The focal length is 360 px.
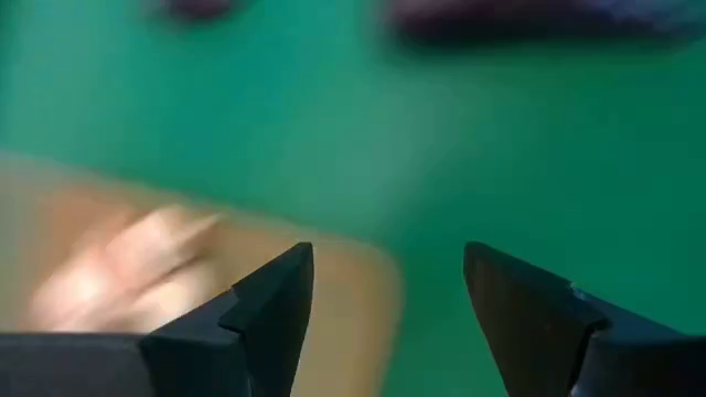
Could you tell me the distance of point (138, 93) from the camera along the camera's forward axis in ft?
0.792

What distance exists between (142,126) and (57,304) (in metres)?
0.137

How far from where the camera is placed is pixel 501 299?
0.275 feet

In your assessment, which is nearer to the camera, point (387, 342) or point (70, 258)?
point (387, 342)

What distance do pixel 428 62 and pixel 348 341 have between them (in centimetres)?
17.3

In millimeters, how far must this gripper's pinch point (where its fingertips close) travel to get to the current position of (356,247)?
106

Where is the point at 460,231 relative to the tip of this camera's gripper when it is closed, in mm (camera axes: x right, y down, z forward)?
(50, -3, 96)

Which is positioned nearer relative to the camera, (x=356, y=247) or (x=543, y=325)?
(x=543, y=325)

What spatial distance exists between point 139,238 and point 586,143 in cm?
27.4

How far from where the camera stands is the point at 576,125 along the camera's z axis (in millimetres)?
197

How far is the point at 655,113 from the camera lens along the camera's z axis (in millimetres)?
191

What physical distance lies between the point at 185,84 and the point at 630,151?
0.887 ft

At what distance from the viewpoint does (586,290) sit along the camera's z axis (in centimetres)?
19.4

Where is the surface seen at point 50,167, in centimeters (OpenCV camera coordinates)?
(-21.7, -2.6, 25.0)

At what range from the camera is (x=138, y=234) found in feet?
0.751

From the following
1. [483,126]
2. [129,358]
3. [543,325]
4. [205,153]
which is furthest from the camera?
[205,153]

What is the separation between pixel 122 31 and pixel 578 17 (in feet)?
0.935

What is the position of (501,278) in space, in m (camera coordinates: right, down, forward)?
(0.034, 0.018, 0.083)

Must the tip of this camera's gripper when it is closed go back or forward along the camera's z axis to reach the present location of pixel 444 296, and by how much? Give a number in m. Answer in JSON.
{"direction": "forward", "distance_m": 0.097}

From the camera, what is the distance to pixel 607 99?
0.195m

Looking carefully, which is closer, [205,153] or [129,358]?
[129,358]

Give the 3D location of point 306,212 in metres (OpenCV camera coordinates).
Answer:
(-0.031, 0.006, 0.221)

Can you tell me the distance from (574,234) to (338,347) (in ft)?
0.493

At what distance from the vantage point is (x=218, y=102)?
0.761ft

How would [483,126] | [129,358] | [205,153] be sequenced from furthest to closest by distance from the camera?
[205,153] > [483,126] > [129,358]

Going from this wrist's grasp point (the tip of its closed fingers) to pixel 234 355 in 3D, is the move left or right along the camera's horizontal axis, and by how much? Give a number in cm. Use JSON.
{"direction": "left", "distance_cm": 2.9}

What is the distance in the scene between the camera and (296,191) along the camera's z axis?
222 mm
